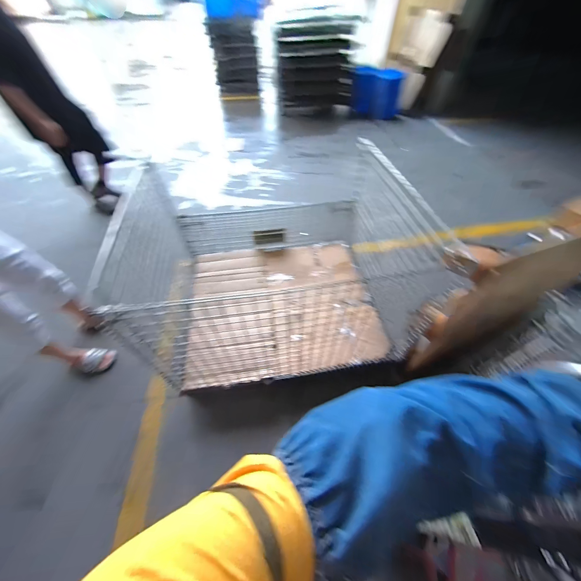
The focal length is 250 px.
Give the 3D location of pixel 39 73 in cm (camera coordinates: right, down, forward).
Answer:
(-165.6, -143.5, 165.7)

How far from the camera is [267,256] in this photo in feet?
6.428

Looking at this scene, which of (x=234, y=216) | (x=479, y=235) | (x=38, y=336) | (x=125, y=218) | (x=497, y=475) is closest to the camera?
(x=497, y=475)

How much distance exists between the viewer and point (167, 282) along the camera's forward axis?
4.258ft

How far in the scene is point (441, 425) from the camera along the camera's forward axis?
20.6cm

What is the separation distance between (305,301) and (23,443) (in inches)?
74.90

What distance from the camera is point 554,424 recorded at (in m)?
0.195

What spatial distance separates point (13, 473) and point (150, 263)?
1.555 m

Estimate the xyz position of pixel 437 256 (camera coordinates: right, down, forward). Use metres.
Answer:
(0.562, -0.129, 0.960)

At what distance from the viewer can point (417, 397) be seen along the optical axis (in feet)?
0.776

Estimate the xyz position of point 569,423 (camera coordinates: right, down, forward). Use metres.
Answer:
(0.212, 0.101, 0.191)

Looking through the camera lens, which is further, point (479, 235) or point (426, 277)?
point (479, 235)

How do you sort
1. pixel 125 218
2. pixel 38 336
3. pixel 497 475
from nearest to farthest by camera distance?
pixel 497 475 → pixel 125 218 → pixel 38 336

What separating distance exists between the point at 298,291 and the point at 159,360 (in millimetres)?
676

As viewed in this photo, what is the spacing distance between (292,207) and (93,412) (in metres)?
1.750

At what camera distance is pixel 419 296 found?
1.106 metres

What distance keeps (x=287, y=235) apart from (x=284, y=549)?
1.863m

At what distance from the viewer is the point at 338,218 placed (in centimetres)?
183.6

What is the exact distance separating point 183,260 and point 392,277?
137.9 centimetres

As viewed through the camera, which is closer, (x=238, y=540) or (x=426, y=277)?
(x=238, y=540)

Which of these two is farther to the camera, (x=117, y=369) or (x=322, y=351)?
(x=117, y=369)

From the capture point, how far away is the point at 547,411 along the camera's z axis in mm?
200

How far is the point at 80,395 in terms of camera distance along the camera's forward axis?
55.06 inches
